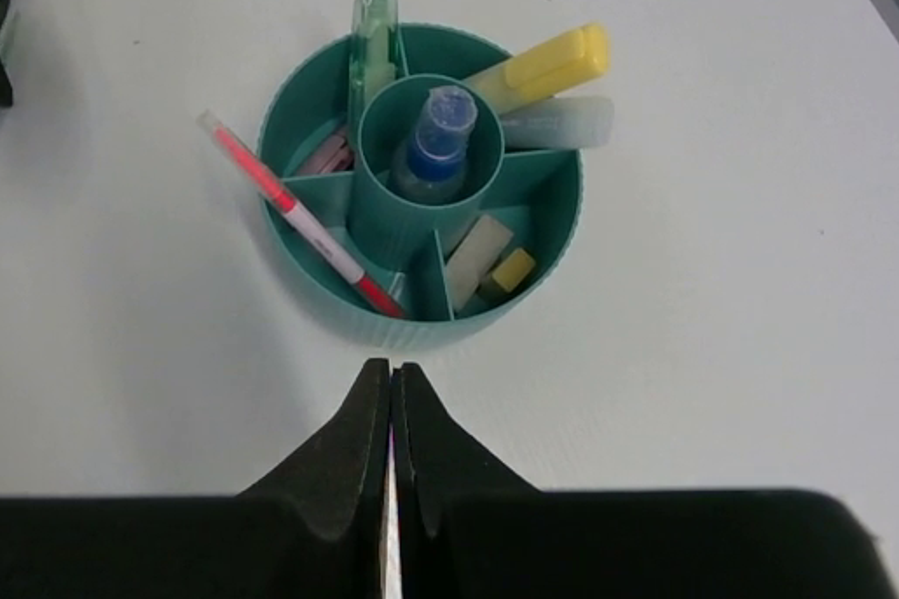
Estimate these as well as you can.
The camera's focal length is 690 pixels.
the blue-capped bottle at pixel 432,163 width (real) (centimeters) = 2.4
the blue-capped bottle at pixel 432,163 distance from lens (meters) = 0.270
